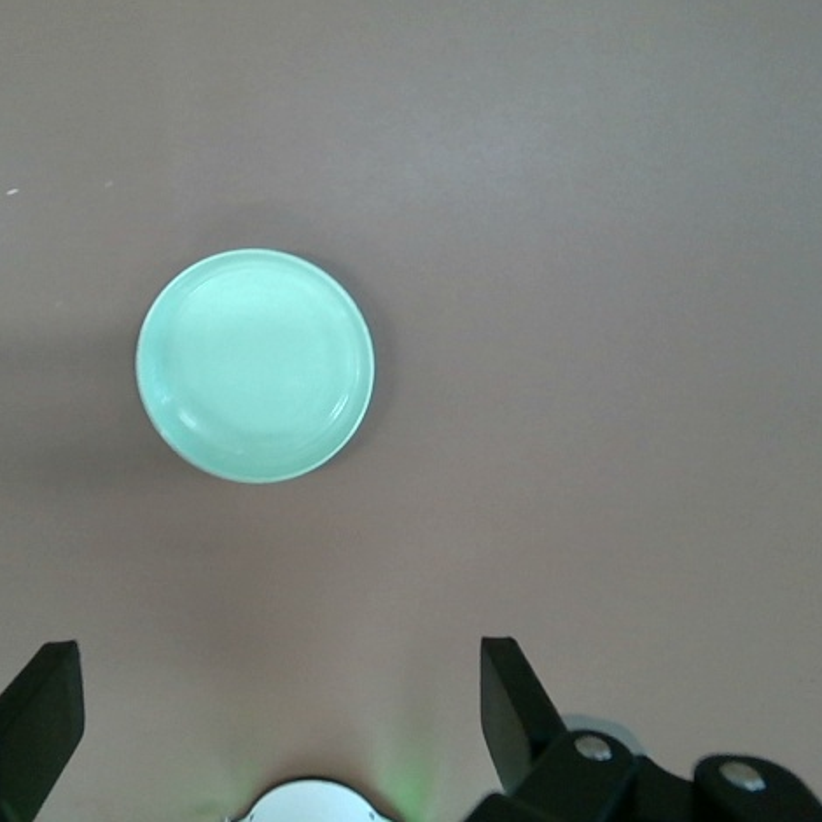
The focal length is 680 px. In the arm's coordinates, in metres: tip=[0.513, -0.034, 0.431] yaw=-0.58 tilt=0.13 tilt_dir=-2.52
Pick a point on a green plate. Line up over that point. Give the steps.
Green plate: at (254, 354)
Going straight down, the gripper lands at: (332, 354)
Error right in the picture: about -0.067 m
Error up in the picture: about 0.000 m
Picture right, in the arm's axes = (cos(yaw), sin(yaw)) = (cos(-0.58), sin(-0.58)) = (0.836, -0.548)
Picture up, in the arm's axes = (-sin(yaw), cos(yaw)) = (0.548, 0.836)
Move = error right * picture right + error up * picture up = -0.067 * (0.836, -0.548) + 0.000 * (0.548, 0.836) = (-0.056, 0.037) m
New position = tip + move = (0.513, -0.034) + (-0.056, 0.037) = (0.457, 0.003) m
Distance to move = sqrt((-0.056)^2 + 0.037^2) = 0.067 m
Lined up before moving (within 0.02 m)? 0.067 >= 0.02, so no
